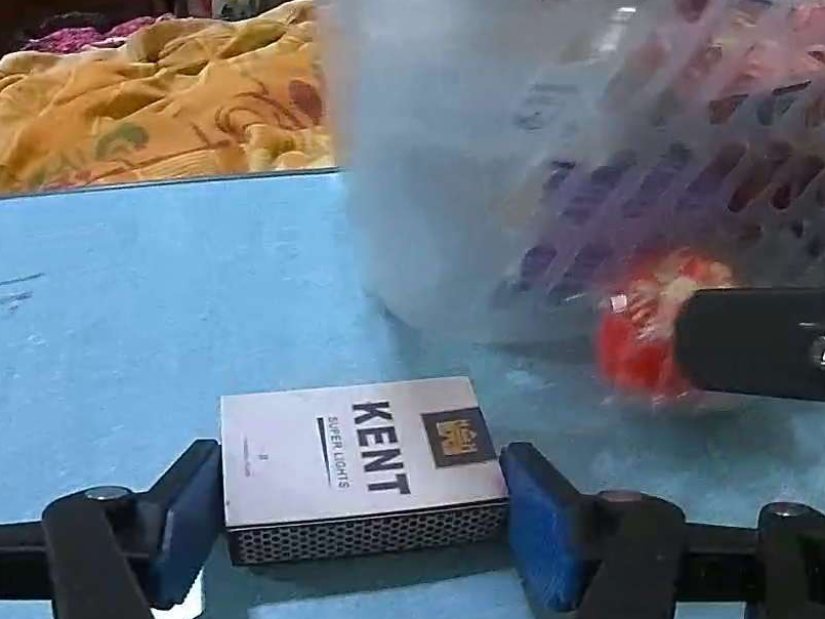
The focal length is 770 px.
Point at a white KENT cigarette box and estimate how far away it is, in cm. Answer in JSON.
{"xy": [363, 462], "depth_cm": 14.4}
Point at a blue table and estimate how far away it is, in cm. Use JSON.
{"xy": [55, 298], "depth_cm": 22.5}
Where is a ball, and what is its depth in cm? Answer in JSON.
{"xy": [645, 339], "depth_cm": 17.1}
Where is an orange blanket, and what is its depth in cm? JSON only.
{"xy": [127, 114], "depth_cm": 94.3}
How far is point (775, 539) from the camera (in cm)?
8.5
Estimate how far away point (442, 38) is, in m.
0.15
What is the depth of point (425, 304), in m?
0.21
